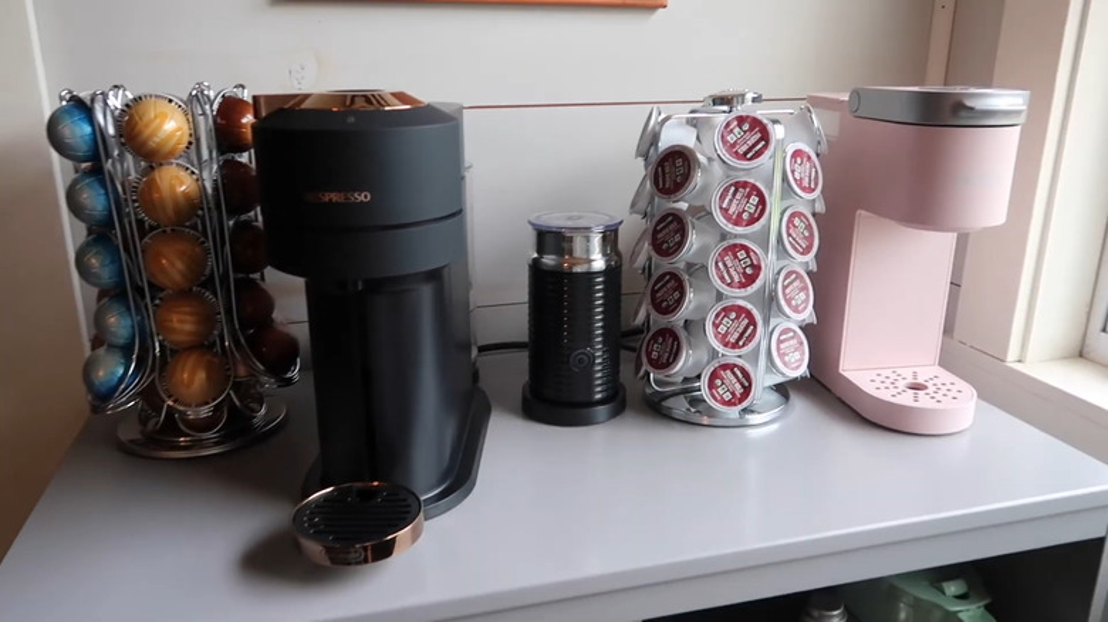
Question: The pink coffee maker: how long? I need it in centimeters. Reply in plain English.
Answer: Probably 31.3 cm.

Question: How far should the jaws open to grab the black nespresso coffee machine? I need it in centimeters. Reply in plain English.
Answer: I'd say 11.6 cm.

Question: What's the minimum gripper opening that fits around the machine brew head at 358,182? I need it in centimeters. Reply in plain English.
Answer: Close to 13.2 cm.

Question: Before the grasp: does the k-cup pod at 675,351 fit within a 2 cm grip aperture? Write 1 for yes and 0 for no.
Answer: 0

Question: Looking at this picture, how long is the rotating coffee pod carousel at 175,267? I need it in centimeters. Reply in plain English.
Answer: Estimated 30.6 cm.

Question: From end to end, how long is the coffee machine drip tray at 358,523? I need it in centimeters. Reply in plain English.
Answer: 9.2 cm.

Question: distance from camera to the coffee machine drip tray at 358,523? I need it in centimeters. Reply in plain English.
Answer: Estimated at 80.0 cm.

